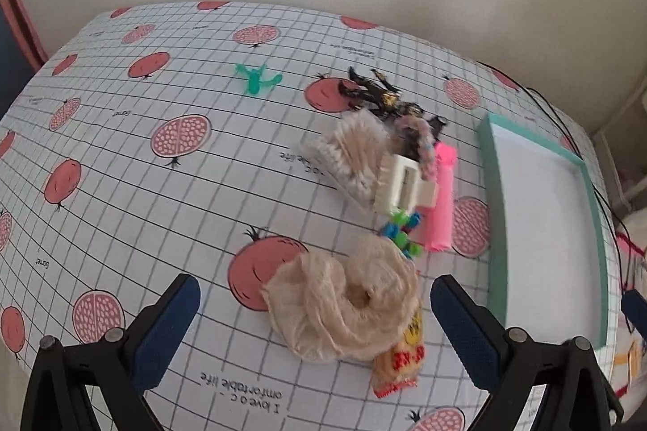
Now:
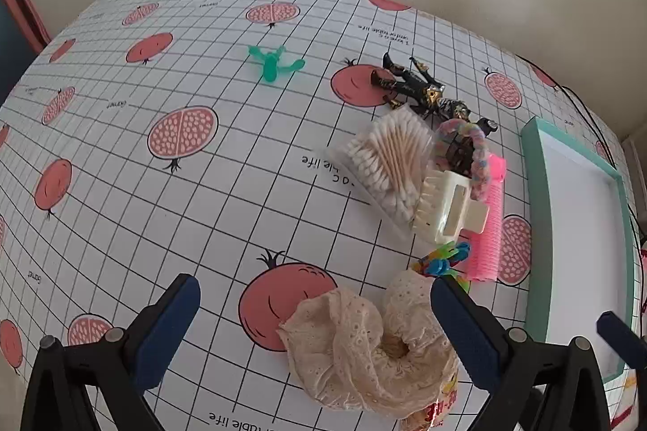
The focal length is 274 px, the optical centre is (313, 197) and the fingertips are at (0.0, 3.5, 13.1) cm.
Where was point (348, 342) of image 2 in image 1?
[316, 287]
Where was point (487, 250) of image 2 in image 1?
[440, 222]
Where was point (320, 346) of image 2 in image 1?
[295, 298]
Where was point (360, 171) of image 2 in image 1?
[326, 161]
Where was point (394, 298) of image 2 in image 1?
[355, 253]
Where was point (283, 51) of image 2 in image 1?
[265, 68]
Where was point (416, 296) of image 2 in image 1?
[372, 250]
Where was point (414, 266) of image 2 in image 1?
[372, 233]
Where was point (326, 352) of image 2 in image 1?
[300, 304]
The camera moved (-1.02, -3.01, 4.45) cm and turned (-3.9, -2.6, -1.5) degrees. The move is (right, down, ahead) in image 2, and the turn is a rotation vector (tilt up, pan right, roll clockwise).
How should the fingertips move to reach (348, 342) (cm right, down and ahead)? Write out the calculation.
In image 1: (316, 287)
Lens distortion: too large to triangulate
Depth ≈ 12.9 cm
Right of the camera ≈ 1.9 cm
Down from the camera ≈ 7.7 cm
Offset = (right, down, depth) - fingertips = (1.9, 7.7, 12.9) - (0.0, 3.5, 13.1) = (1.9, 4.2, -0.2) cm
Would closing now pinch that exact spot? no
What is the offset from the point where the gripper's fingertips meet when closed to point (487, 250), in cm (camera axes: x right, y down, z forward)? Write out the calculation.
In image 1: (440, 222)
Lens distortion: too large to triangulate
Depth ≈ 17.2 cm
Right of the camera ≈ 13.0 cm
Down from the camera ≈ 4.0 cm
Offset = (right, down, depth) - fingertips = (13.0, 4.0, 17.2) - (0.0, 3.5, 13.1) = (13.0, 0.5, 4.1) cm
Would closing now pinch that exact spot? no
